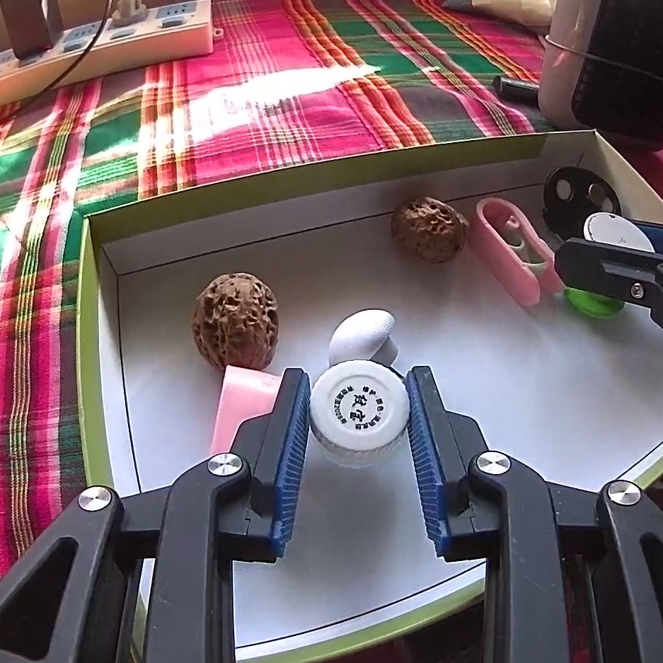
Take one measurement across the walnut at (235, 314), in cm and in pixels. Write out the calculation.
True span ~ 2.8 cm
Opposite edges: (235, 273), (235, 365)
Span in pixels = 365 - 273 = 92 px
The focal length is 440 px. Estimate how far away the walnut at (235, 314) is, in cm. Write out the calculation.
Distance from the camera = focal length * true span / span in pixels = 440 * 2.8 / 92 = 13.4 cm
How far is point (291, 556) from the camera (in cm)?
10.6
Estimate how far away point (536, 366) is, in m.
0.151
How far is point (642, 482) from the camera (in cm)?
9.3
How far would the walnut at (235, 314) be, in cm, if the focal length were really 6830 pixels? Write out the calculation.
Distance from the camera = focal length * true span / span in pixels = 6830 * 2.8 / 92 = 207.9 cm
